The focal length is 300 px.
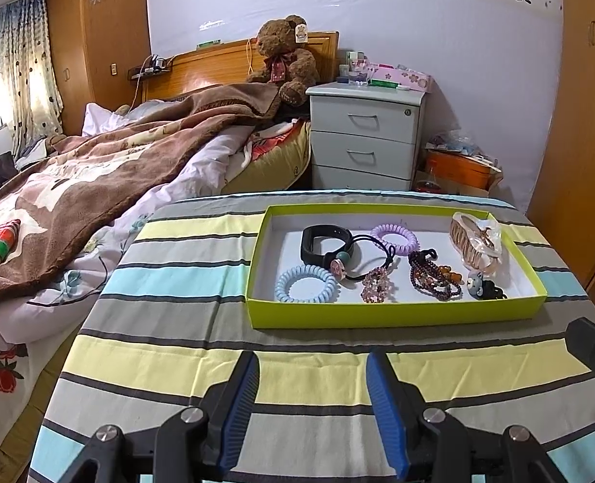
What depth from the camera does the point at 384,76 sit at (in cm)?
108.7

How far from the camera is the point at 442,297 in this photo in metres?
0.246

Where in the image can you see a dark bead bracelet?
(432, 275)

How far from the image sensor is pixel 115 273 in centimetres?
30.8

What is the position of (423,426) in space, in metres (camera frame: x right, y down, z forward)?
(0.035, 0.050, 0.065)

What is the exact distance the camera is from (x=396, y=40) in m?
1.109

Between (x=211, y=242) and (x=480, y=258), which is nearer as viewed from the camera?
(x=480, y=258)

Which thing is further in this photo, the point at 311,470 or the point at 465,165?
the point at 465,165

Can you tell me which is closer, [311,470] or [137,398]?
[311,470]

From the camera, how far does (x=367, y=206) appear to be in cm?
33.2

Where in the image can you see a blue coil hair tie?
[306, 285]

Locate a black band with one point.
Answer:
(323, 239)

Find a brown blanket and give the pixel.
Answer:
[74, 200]

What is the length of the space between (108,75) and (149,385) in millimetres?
2196

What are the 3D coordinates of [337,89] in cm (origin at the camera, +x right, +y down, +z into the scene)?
(13.2, -54.1, 95.1)

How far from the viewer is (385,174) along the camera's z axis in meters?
1.035

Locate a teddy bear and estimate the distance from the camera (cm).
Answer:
[287,60], 107.8 cm

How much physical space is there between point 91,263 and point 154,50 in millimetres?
2062

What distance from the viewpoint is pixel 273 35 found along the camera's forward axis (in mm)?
1028

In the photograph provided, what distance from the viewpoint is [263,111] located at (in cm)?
106.4

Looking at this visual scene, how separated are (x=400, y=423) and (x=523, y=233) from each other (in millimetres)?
405

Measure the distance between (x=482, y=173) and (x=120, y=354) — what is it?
131.2cm

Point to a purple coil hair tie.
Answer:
[394, 237]
